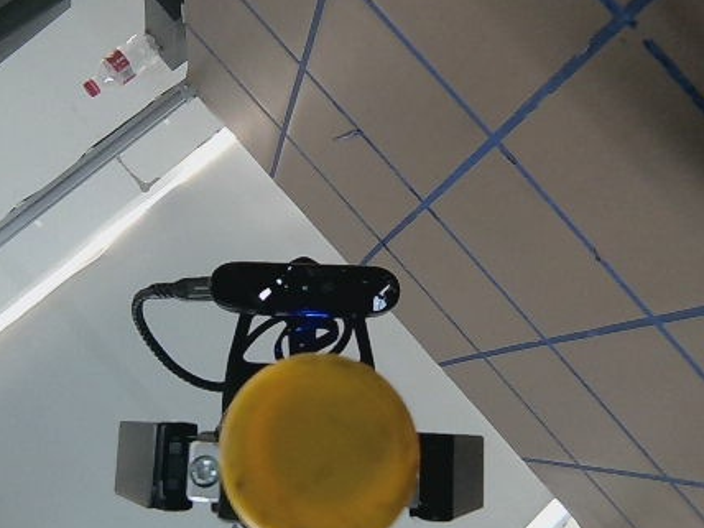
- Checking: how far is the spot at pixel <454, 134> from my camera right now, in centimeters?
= 82.9
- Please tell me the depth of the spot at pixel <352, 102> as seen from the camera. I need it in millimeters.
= 970
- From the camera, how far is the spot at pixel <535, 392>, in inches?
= 45.5
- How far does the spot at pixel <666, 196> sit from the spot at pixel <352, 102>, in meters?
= 0.444
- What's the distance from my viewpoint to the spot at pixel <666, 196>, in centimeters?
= 63.5
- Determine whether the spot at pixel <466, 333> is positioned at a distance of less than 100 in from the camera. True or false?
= true
